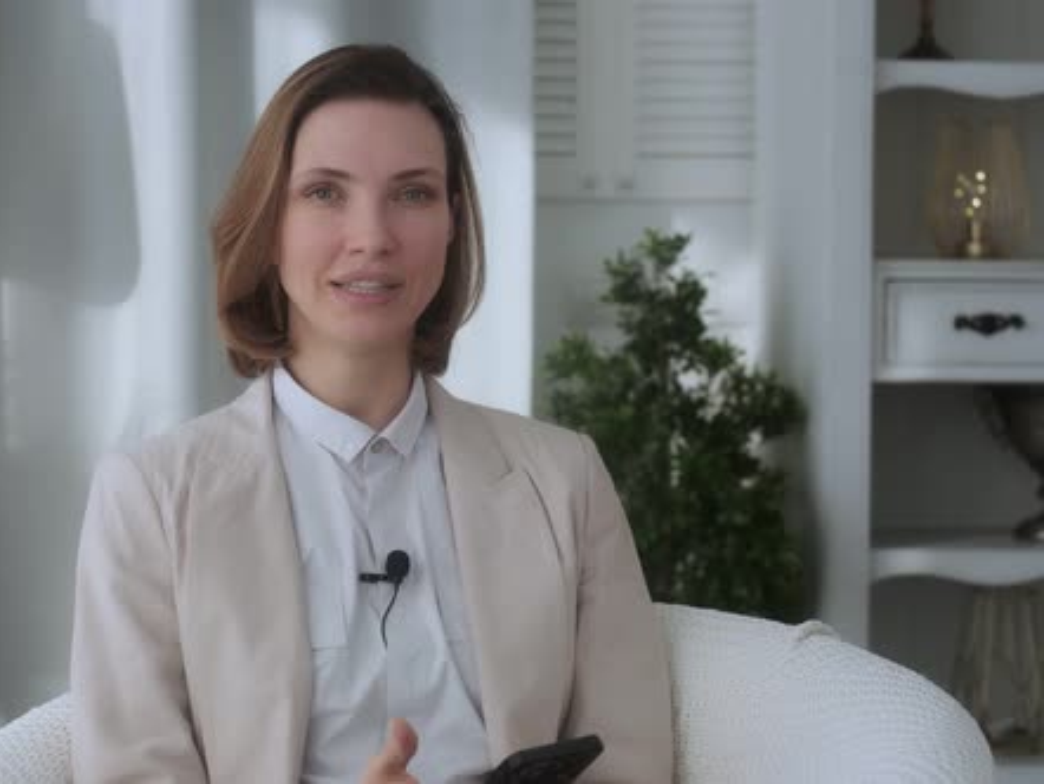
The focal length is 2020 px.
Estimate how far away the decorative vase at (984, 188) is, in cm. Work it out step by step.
Edges: (978, 118), (978, 259)
Actual span ≈ 23.2 cm
Apparent span = 259 − 118 = 141 px
Depth = focal length × actual span ÷ apparent span = 2020 × 23.2 ÷ 141 = 332.4 cm
